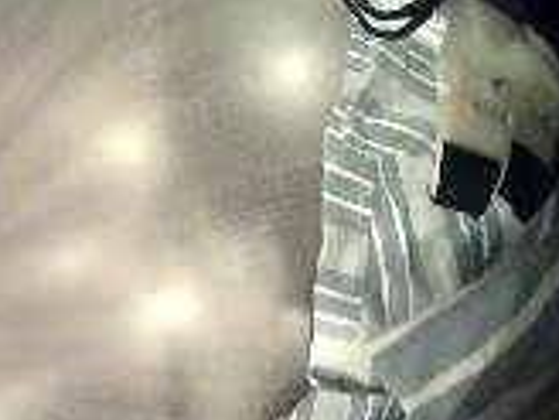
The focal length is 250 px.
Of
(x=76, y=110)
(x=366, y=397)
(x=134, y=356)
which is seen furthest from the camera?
(x=76, y=110)

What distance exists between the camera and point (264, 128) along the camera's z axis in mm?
159

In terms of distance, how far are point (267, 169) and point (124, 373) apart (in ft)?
0.644

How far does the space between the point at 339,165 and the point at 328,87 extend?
5.3 cm

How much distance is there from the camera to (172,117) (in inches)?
6.54

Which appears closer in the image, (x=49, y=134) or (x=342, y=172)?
(x=342, y=172)

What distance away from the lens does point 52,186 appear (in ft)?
0.575

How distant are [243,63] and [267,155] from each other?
6.5 cm

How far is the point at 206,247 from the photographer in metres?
0.157

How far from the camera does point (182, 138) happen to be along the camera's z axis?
16.4 centimetres

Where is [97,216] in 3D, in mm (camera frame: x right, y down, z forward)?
(-139, -2, 167)

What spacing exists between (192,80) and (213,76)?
0.57 inches

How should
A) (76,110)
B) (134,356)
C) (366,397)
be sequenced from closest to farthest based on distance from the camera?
(366,397) → (134,356) → (76,110)

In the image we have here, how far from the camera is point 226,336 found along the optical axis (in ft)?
0.495

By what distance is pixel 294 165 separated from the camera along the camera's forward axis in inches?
6.13

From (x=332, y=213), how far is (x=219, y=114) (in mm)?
90

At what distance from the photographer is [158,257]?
15.9 cm

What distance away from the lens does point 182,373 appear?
0.151 meters

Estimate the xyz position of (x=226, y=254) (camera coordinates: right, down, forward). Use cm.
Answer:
(-3.1, 2.7, 15.5)

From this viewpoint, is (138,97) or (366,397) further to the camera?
(138,97)

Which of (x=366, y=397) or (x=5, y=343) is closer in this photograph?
(x=366, y=397)

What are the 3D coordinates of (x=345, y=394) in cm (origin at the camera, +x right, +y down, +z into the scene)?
(4.8, 10.0, 13.1)
